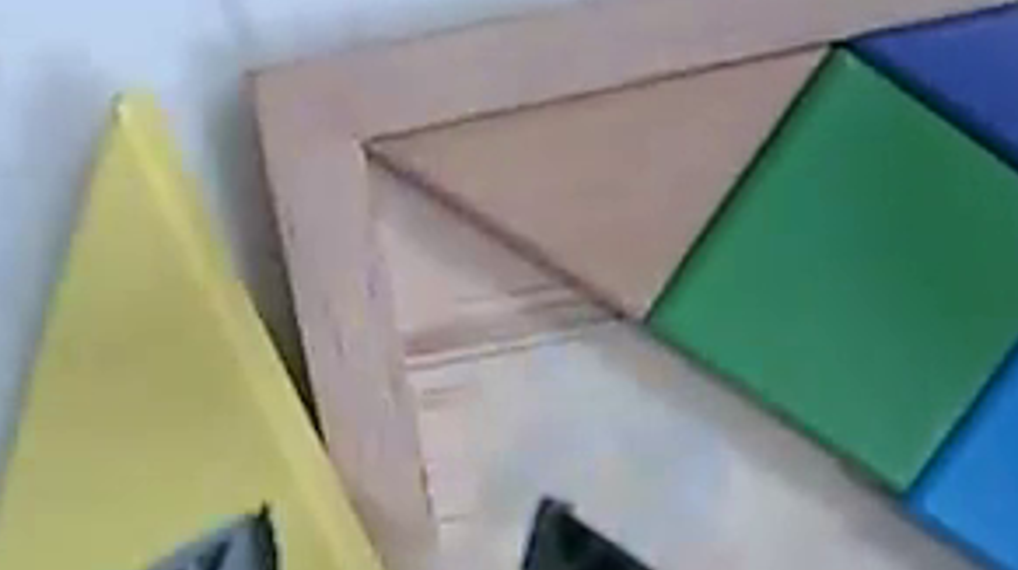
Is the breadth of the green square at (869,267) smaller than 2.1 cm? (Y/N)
N
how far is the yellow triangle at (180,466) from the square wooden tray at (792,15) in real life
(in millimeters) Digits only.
79
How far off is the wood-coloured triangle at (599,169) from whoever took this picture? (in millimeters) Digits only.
164
